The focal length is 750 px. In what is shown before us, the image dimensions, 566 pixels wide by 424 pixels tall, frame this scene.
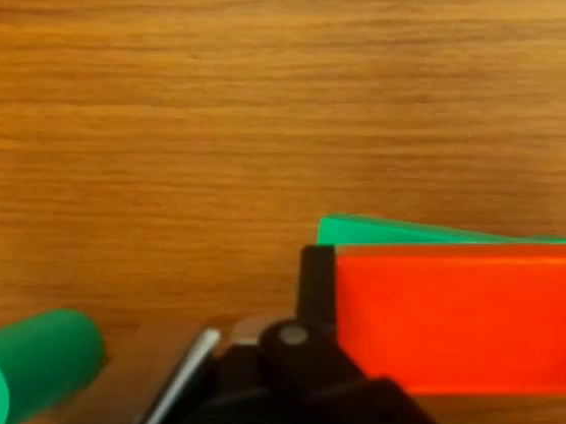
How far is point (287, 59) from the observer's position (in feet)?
0.84

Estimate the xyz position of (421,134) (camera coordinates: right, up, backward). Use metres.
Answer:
(0.047, 0.026, -0.250)

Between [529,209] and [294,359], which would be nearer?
[294,359]

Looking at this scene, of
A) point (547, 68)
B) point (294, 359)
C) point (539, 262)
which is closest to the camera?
point (294, 359)

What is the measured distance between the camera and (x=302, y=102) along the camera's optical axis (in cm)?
25.7

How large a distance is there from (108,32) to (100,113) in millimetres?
29

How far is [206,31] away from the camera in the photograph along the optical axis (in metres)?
0.26

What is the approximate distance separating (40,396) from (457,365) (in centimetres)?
13.6

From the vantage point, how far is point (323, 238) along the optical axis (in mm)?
201

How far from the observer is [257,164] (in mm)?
261

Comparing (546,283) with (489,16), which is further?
(489,16)

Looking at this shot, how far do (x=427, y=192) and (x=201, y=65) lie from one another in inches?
3.54

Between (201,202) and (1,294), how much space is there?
0.265ft

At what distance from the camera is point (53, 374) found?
240mm

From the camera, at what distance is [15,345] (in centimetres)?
23.0

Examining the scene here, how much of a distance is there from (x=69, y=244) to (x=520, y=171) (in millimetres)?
160

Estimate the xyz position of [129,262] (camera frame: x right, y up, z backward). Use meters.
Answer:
(-0.054, -0.018, -0.271)

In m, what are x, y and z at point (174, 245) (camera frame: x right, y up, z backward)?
(-0.038, -0.012, -0.268)

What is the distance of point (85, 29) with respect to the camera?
0.27 m

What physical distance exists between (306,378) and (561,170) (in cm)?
16.6

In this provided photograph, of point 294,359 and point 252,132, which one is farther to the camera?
point 252,132

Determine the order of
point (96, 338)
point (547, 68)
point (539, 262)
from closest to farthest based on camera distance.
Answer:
point (539, 262), point (547, 68), point (96, 338)

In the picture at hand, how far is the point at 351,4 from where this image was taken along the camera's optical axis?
0.829 feet
